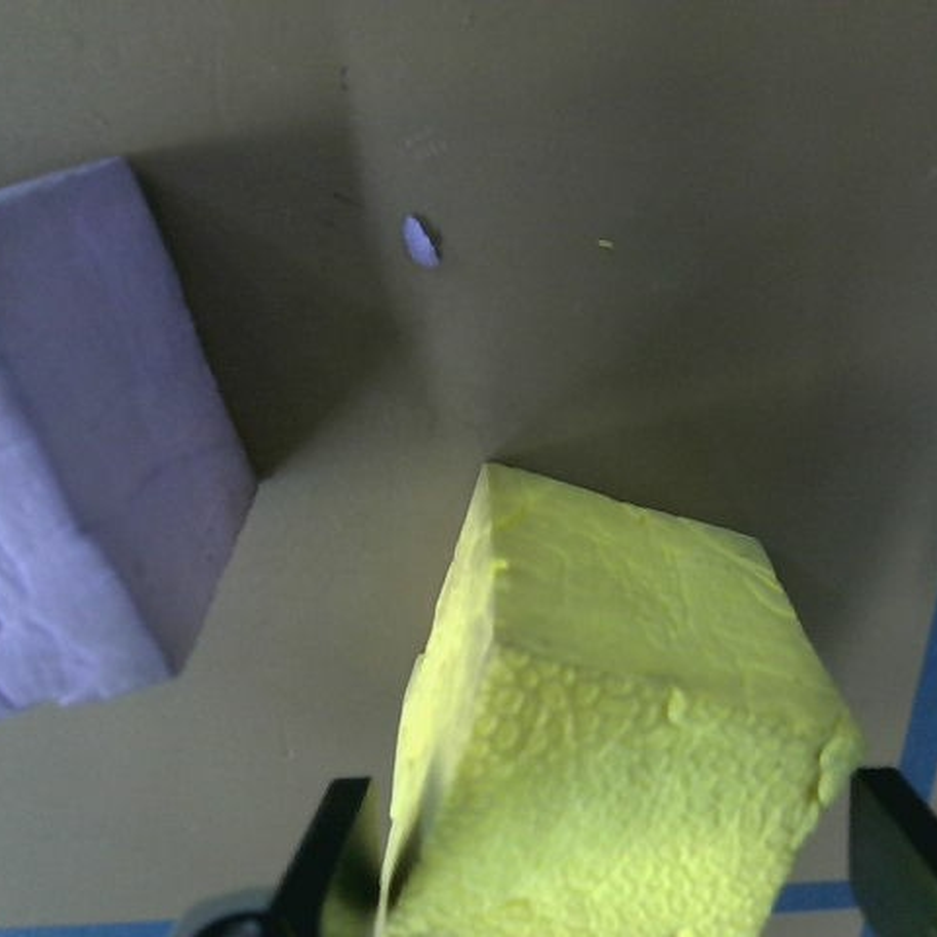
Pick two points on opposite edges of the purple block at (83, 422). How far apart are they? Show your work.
Real size ≈ 7.5 cm
Edge pixels: (83, 166), (83, 699)
Size in the image = 699 − 166 = 533 px
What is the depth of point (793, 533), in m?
0.186
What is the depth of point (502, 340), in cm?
16.4
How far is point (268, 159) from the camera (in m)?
0.148
